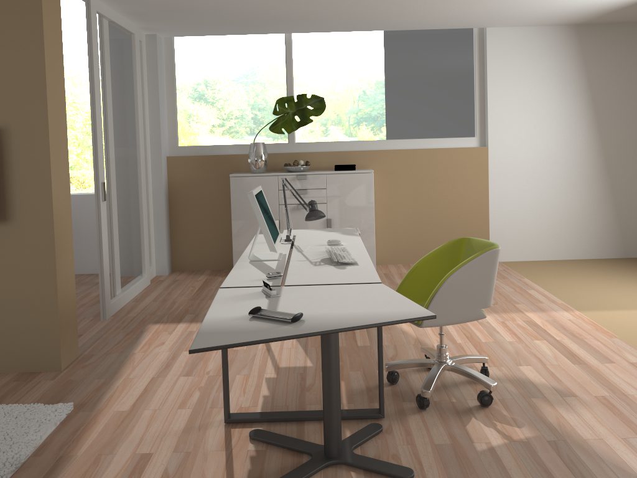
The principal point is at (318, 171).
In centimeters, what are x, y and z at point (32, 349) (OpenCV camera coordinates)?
(-181, 113, 346)

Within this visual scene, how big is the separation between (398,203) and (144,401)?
3.78 meters

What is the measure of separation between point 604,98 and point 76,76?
10.8 metres

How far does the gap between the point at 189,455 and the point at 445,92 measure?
4.80 m

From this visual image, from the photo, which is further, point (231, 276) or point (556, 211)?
point (556, 211)

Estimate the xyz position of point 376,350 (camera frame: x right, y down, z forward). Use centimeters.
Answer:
(38, 120, 365)

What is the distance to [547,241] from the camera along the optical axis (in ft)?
20.4

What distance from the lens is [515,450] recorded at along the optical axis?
2.43 metres

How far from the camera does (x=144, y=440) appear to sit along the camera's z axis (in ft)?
8.55

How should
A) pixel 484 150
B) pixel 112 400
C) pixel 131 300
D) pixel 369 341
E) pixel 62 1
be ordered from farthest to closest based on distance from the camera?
pixel 62 1, pixel 484 150, pixel 131 300, pixel 369 341, pixel 112 400

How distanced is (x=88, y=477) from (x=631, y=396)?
8.87 ft

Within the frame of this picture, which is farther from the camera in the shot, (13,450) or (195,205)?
(195,205)

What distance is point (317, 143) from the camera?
20.5 feet

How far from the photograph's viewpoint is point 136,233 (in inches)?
210

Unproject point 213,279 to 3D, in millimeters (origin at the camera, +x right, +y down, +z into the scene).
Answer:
(-1101, 1139, 5751)

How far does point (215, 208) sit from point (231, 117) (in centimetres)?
105

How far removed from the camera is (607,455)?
237 centimetres

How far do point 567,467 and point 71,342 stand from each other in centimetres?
299

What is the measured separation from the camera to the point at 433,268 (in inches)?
126

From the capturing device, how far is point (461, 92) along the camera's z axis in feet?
20.5

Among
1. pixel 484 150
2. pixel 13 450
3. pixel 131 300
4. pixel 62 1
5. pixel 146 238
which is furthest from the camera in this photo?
pixel 62 1

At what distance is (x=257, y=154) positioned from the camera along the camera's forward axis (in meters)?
5.82

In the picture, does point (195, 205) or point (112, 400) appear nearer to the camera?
point (112, 400)
